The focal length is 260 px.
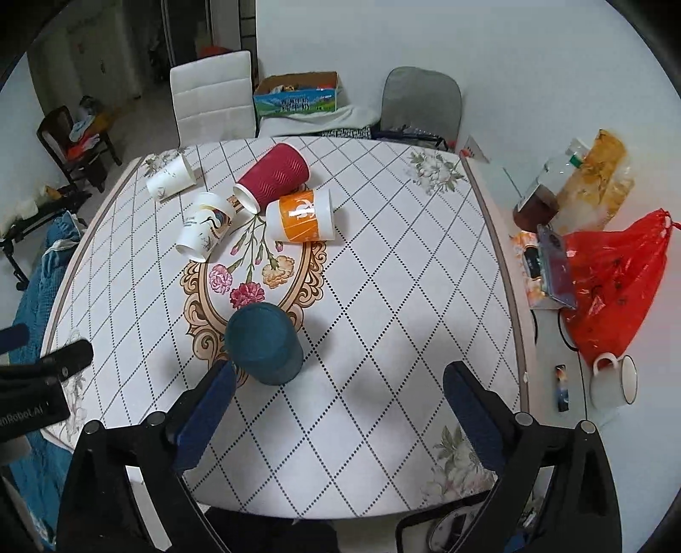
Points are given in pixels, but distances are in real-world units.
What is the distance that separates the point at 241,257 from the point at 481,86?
124.4cm

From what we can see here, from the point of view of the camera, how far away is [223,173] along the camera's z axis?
16.65 inches

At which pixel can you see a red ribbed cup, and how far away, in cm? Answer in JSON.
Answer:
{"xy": [272, 176], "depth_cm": 33.5}

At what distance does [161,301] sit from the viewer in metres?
0.30

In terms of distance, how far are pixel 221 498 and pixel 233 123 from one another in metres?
1.27

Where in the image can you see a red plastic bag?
[613, 289]

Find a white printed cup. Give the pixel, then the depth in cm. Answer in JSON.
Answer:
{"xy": [204, 232], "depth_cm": 29.1}

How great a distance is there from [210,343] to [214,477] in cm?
16.2

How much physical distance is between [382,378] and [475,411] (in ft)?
0.68

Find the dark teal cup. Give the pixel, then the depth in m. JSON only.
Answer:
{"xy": [264, 342], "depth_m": 0.196}

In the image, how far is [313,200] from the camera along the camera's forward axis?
304 millimetres

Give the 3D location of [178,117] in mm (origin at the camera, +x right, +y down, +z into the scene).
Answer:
(-734, -790, 842)

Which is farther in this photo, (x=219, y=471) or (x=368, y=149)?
(x=368, y=149)

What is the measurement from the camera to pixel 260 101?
2.642 feet

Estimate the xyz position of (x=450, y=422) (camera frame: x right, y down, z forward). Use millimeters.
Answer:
(132, 157, 259)

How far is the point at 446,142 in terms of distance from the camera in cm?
105.0

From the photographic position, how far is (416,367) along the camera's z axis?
28.9 centimetres

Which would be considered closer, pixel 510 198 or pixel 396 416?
pixel 396 416

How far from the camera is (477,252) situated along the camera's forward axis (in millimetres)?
379

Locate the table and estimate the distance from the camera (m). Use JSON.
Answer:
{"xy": [383, 297], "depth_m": 0.329}

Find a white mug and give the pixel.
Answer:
(614,380)

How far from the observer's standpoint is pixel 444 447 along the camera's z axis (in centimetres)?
24.4

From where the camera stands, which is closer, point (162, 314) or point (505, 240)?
point (162, 314)
